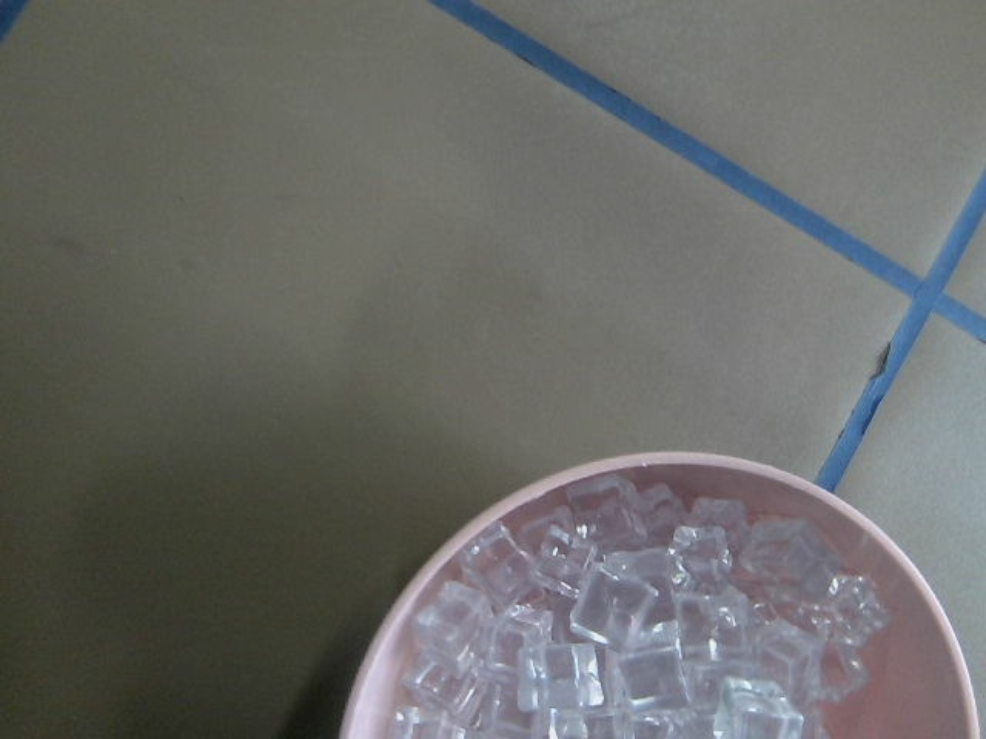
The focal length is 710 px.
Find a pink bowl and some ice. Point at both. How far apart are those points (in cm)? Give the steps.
Pink bowl: pixel (918, 693), depth ≈ 24.2 cm
Ice: pixel (560, 673), depth ≈ 24.6 cm
Offset across the image ≈ 12.2 cm
Depth offset = 24.6 - 24.2 = 0.4 cm
Total distance = √(offset across the image² + depth offset²) = √(12.2² + 0.4²) = 12.2 cm
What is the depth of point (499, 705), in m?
0.261
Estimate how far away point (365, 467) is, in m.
0.307
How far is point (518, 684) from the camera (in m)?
0.248
